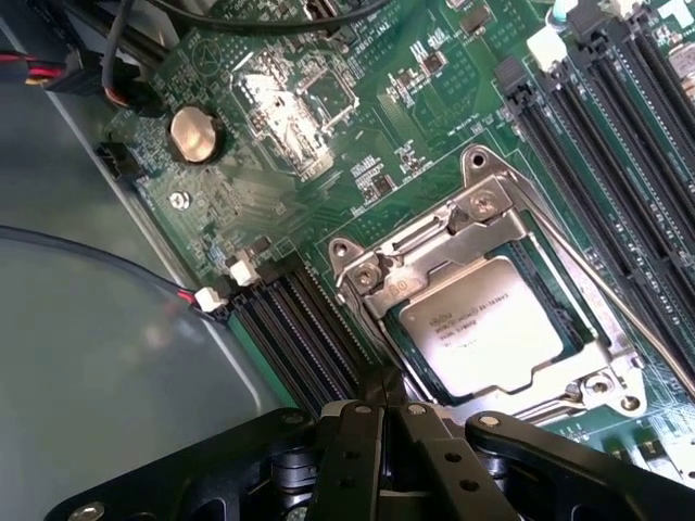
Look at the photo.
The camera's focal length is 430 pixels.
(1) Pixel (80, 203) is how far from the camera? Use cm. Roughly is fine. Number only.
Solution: 16
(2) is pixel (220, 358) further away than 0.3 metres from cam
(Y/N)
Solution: N
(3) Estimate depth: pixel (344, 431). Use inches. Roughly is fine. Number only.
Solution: 4
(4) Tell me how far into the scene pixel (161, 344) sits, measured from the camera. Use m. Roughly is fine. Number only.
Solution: 0.16
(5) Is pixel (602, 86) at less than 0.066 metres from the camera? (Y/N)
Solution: N
